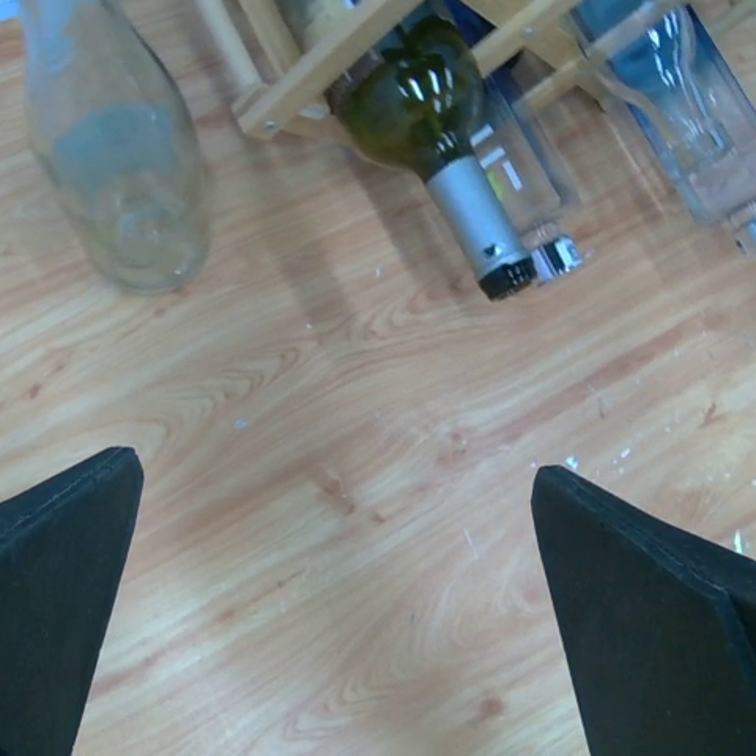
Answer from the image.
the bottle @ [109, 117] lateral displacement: 0.103 m to the left
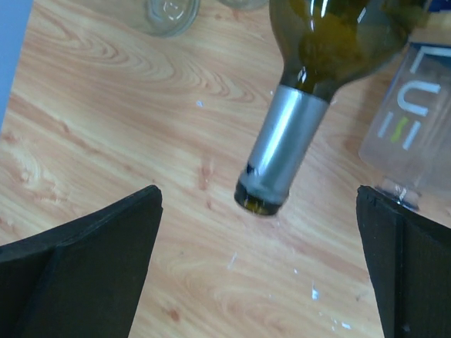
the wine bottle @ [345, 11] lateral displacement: 0.039 m to the right
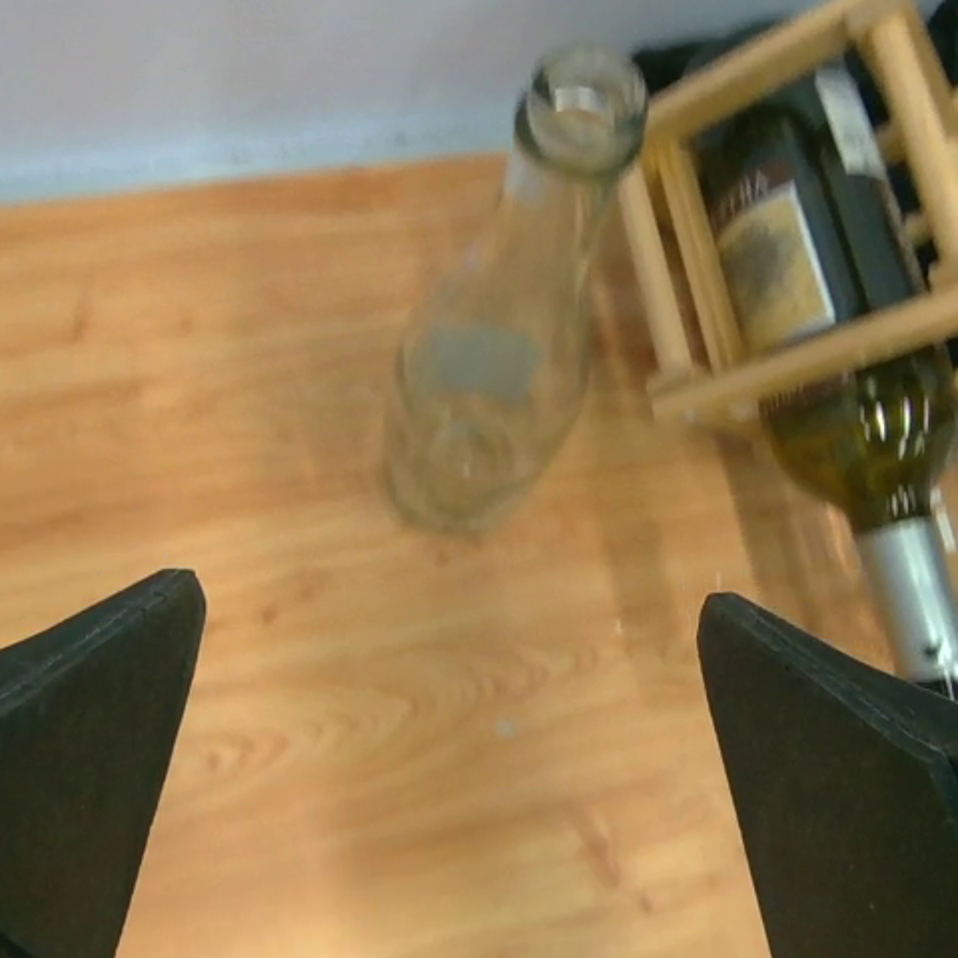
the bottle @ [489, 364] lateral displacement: 0.012 m to the right
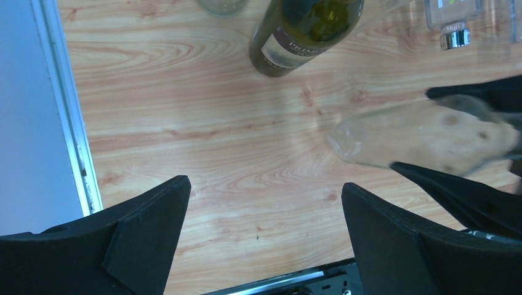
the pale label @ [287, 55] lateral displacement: 0.019 m to the right
